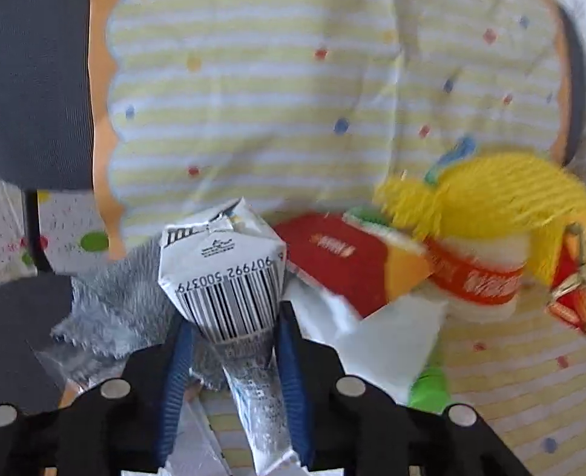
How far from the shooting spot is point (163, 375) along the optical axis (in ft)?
0.26

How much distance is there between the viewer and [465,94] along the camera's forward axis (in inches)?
14.27

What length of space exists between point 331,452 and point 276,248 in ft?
0.22

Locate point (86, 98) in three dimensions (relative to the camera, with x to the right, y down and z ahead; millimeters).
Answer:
(-188, -132, 292)

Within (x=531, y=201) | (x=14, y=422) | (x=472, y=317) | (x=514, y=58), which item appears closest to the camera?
(x=14, y=422)

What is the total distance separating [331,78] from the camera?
0.31 m

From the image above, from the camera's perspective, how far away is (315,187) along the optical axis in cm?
36.6

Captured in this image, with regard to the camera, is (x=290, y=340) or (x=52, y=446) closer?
(x=52, y=446)

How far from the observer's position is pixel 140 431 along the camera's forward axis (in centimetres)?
6.5

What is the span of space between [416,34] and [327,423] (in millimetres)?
372

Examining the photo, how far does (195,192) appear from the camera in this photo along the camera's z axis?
34.4 centimetres

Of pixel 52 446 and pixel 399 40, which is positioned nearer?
pixel 52 446

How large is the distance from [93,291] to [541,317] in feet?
1.39

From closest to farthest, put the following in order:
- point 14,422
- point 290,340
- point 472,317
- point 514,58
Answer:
1. point 14,422
2. point 290,340
3. point 472,317
4. point 514,58

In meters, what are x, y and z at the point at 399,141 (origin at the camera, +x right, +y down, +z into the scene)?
(0.111, -0.097, 0.362)

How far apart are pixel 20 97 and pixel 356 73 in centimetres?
32.8

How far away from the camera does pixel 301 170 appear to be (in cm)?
35.2

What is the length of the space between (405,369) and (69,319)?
0.858 ft

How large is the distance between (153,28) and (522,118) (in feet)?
1.42

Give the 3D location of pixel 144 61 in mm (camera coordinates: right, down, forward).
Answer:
(-128, -160, 288)

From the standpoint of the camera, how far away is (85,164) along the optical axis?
0.32 meters

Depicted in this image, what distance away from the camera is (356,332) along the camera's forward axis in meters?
0.23

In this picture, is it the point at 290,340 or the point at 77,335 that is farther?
the point at 77,335
